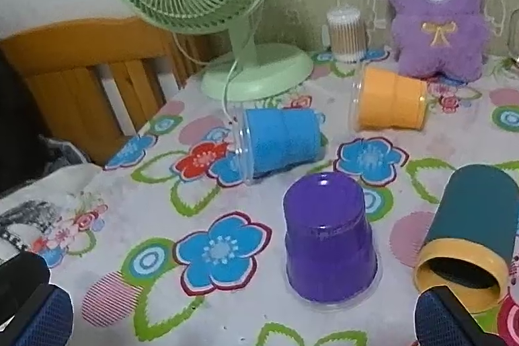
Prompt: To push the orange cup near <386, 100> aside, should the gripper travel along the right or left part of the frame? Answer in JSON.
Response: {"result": "right"}

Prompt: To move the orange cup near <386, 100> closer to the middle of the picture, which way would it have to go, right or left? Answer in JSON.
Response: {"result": "left"}

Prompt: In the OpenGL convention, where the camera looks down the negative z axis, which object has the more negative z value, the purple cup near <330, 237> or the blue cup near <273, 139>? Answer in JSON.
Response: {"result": "the blue cup"}

